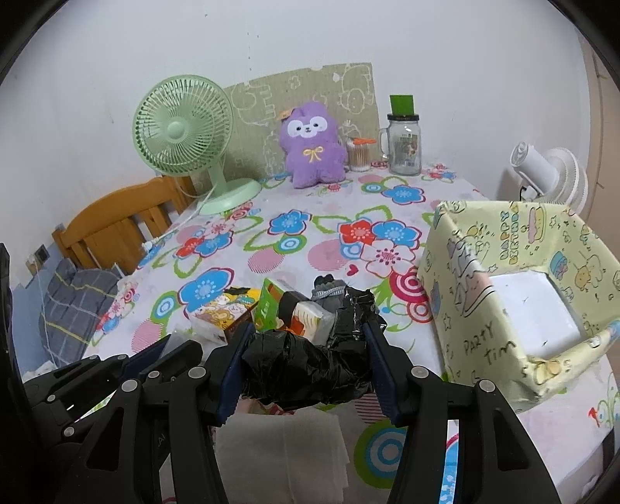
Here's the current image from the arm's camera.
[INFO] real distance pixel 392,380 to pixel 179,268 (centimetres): 38
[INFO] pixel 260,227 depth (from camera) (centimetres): 40
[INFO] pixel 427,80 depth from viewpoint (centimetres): 43
